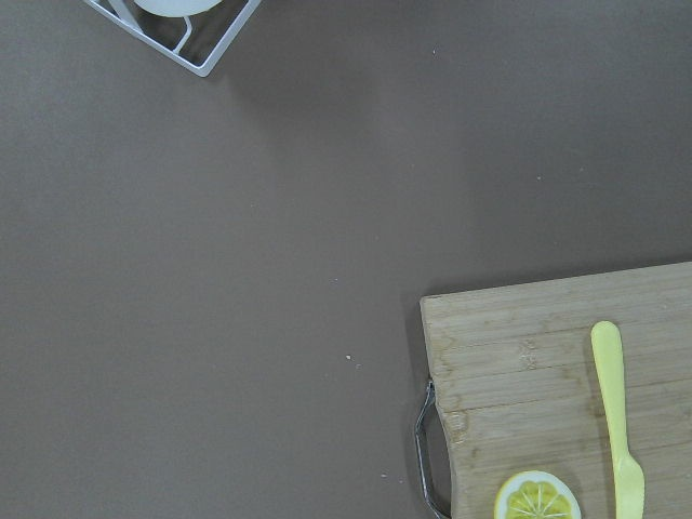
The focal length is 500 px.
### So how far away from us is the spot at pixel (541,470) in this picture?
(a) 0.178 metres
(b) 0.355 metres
b

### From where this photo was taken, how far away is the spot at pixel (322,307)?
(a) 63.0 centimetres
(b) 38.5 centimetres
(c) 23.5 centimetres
b

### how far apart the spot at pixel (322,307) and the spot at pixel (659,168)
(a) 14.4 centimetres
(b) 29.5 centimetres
b

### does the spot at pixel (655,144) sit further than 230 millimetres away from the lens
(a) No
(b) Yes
b

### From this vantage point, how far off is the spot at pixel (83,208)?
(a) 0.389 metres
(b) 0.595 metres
a

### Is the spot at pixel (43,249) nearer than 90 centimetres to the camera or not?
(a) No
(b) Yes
b

